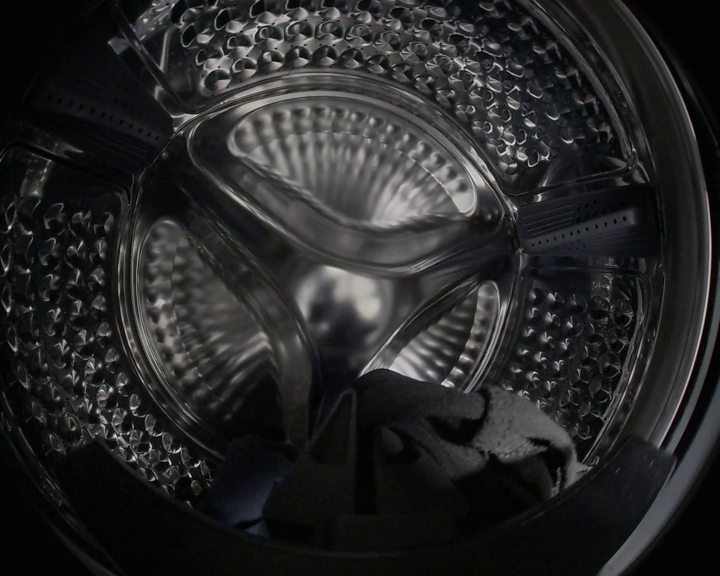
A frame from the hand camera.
Q1. How much distance separates the camera from the steel drum @ (337,165)? In centimeters, please. Round it. Write "none" for anything that's not in the picture.
A1. 17

Q2. How much further from the lens than point (185,339) is point (472,311)? In centimeters, please. Round it.
A2. 7

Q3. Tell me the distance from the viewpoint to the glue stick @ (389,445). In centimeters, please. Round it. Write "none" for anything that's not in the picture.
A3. none

Q4. How much distance separates the camera from point (325,176)? In centimeters, please. Round it.
A4. 16

